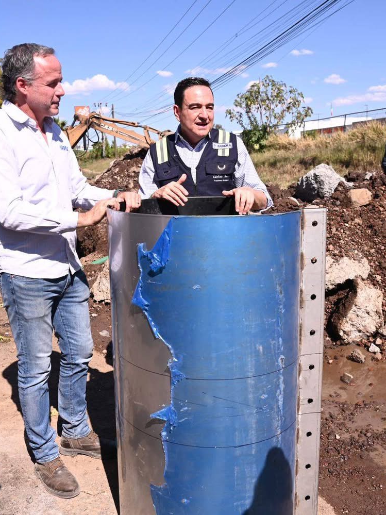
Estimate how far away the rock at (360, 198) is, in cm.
656.2
